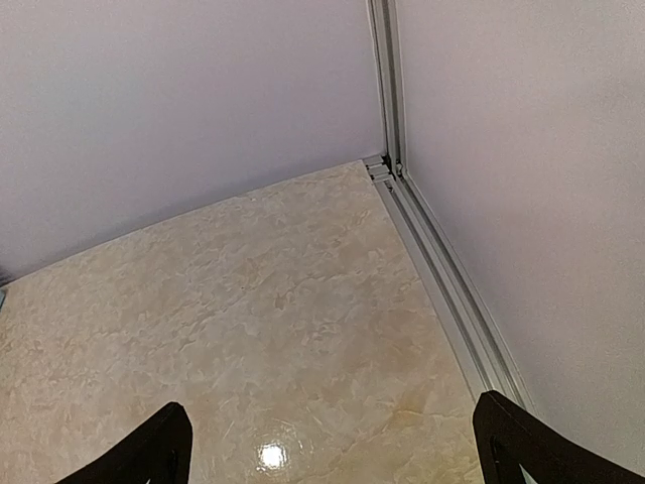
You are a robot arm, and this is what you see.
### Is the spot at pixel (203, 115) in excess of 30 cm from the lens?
Yes

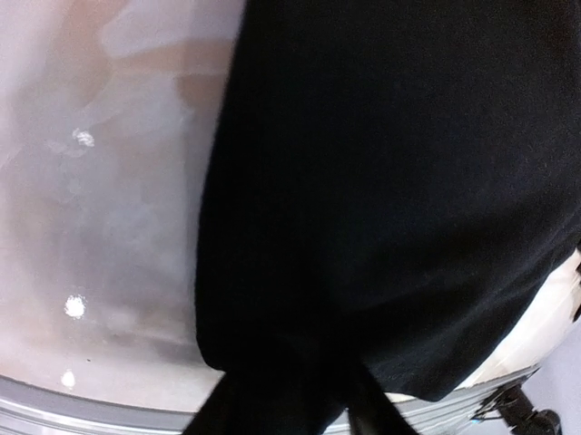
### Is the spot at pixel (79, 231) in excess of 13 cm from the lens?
No

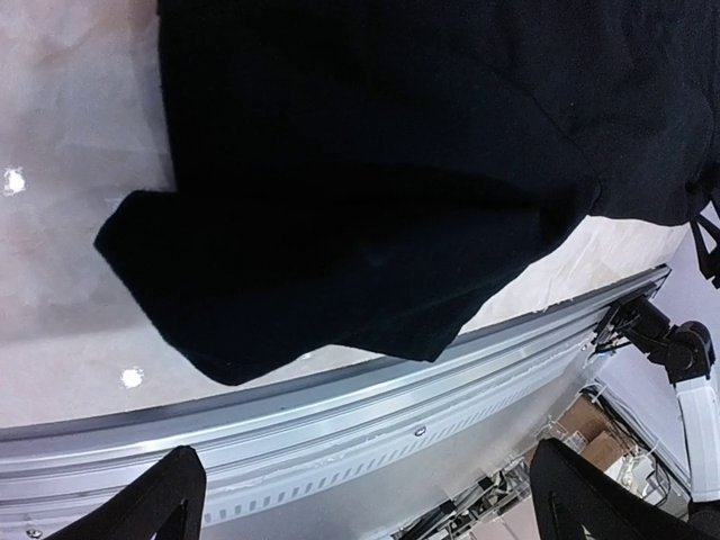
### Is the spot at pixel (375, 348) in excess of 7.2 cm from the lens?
Yes

